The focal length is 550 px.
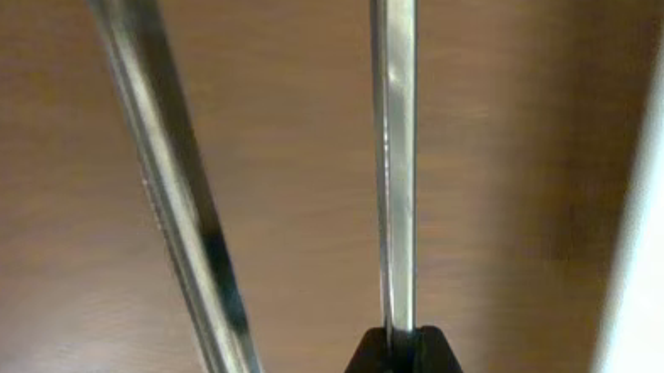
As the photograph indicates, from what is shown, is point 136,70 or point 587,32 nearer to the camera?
point 587,32

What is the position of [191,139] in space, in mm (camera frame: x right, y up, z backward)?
(-54, 19, -223)

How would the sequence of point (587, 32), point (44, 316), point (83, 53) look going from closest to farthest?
point (587, 32)
point (83, 53)
point (44, 316)

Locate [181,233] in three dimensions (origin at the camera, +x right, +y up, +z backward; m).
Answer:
(-0.059, -0.019, -0.232)

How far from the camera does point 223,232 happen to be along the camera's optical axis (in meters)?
0.230

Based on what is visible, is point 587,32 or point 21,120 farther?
point 21,120

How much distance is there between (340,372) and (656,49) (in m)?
0.185

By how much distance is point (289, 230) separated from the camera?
227 mm

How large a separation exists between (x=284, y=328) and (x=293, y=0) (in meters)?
0.132

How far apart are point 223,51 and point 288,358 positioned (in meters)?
0.129

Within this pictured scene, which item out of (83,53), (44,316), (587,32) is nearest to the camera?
(587,32)

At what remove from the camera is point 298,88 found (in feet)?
0.700

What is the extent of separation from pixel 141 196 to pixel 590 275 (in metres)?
0.186

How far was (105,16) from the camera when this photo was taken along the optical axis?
0.710ft

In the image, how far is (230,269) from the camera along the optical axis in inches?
9.19

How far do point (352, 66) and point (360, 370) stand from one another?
151 mm

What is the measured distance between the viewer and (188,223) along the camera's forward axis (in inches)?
9.09

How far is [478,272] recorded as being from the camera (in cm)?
22.3

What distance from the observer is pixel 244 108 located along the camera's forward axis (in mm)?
217

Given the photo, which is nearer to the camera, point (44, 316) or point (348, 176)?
point (348, 176)

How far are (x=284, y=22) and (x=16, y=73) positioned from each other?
0.340ft

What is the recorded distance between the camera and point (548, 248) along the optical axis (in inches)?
8.58

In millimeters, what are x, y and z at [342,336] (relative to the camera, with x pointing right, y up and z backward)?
(5, -63, -236)
